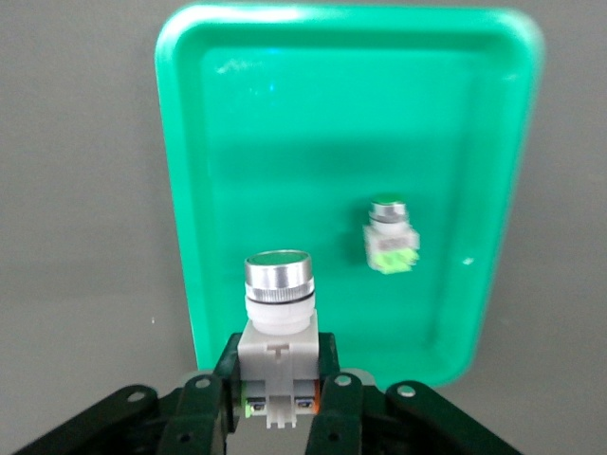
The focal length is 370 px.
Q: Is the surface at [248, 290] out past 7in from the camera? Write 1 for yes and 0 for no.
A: 0
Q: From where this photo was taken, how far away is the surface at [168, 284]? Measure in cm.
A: about 33.3cm
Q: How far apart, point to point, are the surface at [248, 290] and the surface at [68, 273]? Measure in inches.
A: about 10.1in
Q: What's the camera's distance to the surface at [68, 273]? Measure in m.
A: about 0.322m
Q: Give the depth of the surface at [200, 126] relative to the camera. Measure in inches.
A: about 10.8in
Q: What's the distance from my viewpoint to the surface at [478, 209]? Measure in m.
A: about 0.306m
